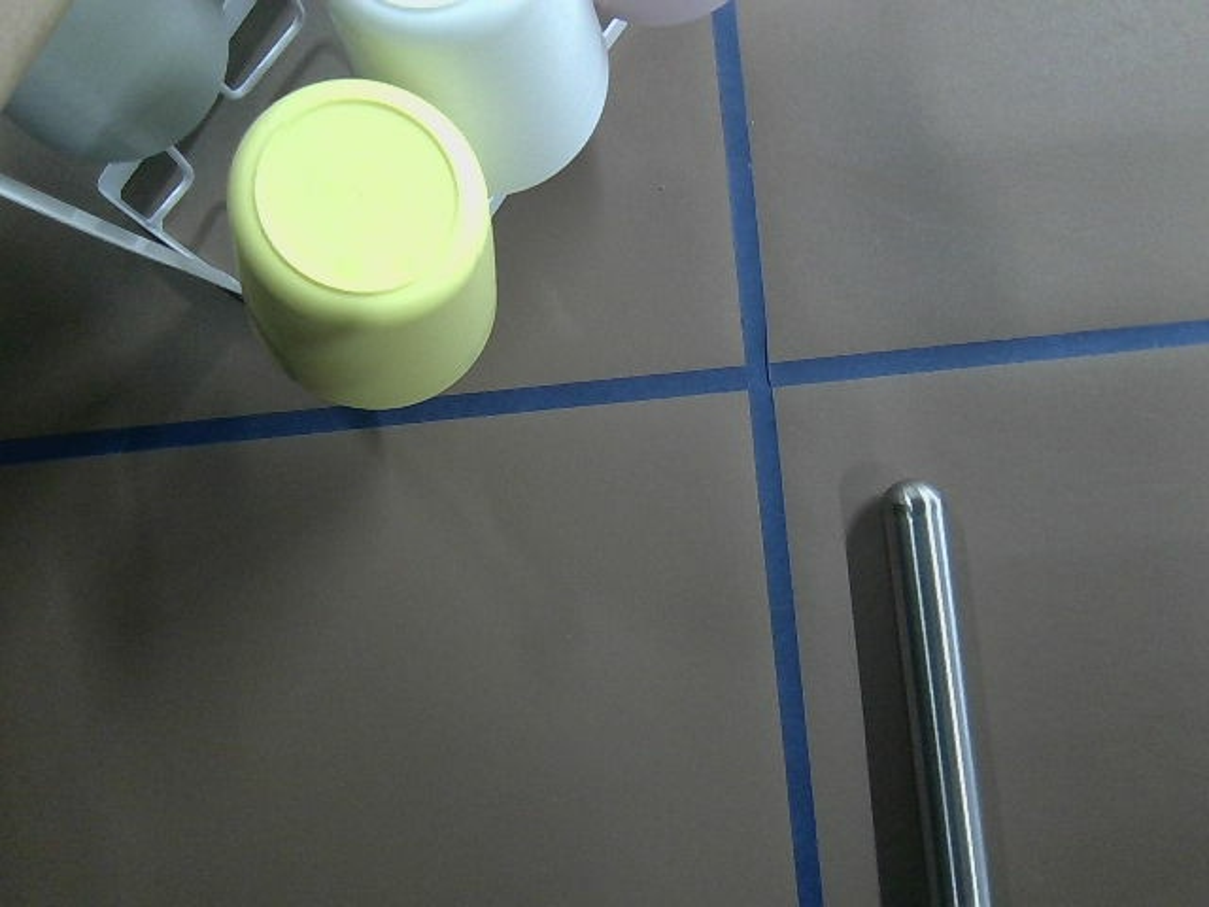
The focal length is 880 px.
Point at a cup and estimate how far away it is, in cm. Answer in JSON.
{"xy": [359, 212], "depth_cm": 19.4}
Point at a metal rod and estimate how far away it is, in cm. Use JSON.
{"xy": [917, 530], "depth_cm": 33.3}
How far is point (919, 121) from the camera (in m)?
0.35
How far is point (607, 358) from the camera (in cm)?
35.0
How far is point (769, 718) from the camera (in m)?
0.35
